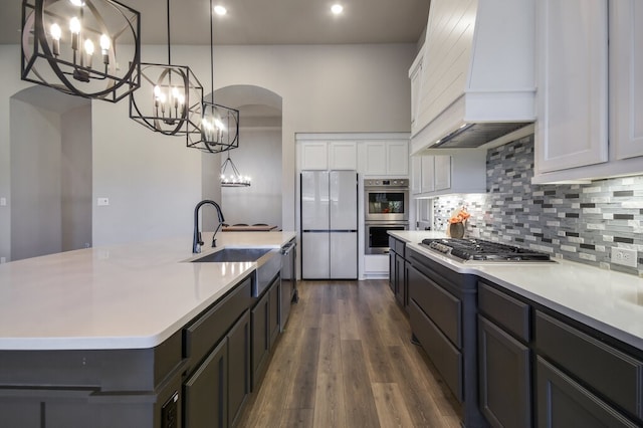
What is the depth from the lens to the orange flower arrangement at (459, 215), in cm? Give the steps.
Opposite edges: (450, 216), (470, 216)
Actual size parallel to the image plane ≈ 18.5 cm
Apparent size = 470 − 450 = 20 px
Focal length ≈ 300 px
Depth = focal length × actual size ÷ apparent size = 300 × 18.5 ÷ 20 = 277.5 cm
